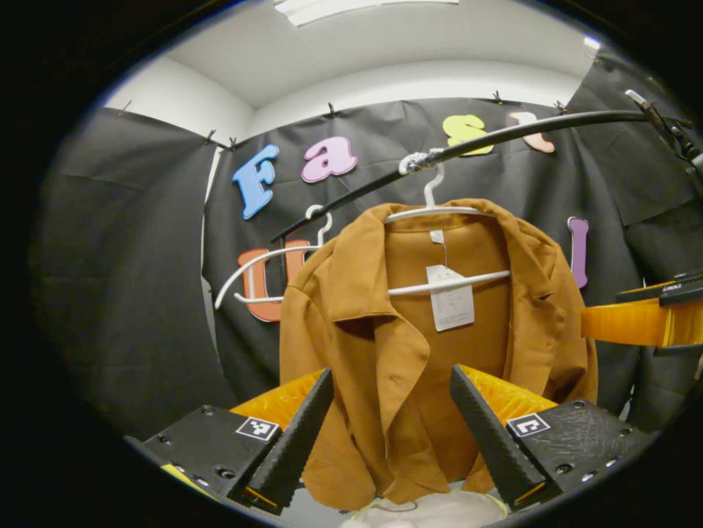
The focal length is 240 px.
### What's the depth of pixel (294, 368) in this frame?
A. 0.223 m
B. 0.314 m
A. 0.223 m

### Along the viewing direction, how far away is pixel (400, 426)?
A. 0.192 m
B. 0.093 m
A. 0.192 m

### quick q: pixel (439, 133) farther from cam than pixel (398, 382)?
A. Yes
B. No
A. Yes

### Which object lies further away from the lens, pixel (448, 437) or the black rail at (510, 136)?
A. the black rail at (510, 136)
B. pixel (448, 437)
B. pixel (448, 437)

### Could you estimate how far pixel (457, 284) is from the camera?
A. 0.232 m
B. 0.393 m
A. 0.232 m

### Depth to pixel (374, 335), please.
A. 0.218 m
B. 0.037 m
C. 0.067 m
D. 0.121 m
A. 0.218 m

